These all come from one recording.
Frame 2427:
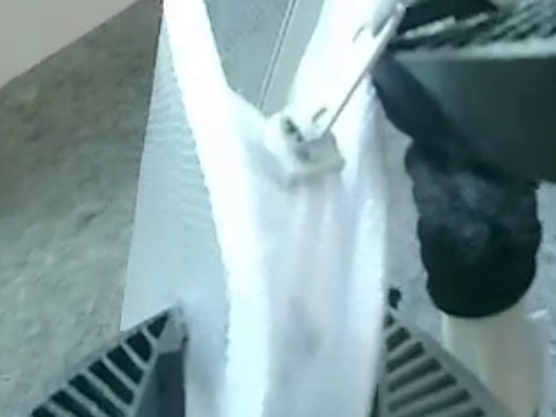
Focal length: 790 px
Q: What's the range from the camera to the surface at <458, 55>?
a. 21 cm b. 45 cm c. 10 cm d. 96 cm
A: c
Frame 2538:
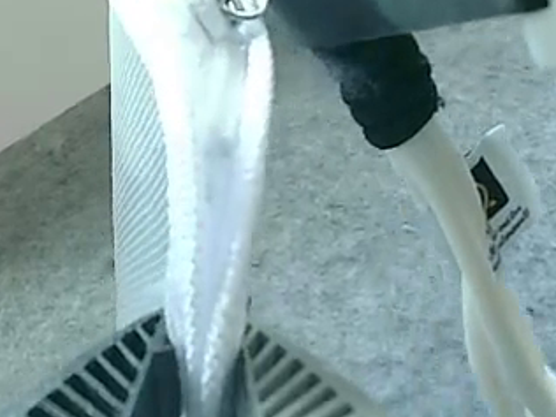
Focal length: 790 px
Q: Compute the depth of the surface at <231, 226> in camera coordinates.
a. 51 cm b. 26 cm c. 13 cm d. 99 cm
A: c
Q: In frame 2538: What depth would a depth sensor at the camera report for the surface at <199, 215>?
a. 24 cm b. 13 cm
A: b
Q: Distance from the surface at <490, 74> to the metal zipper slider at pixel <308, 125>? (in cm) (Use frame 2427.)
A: 3 cm
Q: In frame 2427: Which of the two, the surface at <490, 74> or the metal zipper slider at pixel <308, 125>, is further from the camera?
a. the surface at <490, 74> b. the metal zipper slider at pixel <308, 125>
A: b
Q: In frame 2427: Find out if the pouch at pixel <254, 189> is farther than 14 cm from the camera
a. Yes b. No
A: b
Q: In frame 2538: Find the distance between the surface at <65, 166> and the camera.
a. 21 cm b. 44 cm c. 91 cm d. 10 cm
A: b
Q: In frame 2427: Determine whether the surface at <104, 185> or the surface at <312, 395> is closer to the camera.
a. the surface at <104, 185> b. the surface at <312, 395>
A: b
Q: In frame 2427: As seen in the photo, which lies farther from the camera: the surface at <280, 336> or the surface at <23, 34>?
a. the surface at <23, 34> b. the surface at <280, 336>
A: a
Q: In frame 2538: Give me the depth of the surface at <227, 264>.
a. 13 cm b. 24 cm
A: a
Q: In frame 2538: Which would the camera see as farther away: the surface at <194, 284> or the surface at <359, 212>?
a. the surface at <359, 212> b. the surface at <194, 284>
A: a
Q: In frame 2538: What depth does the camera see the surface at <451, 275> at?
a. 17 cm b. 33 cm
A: b
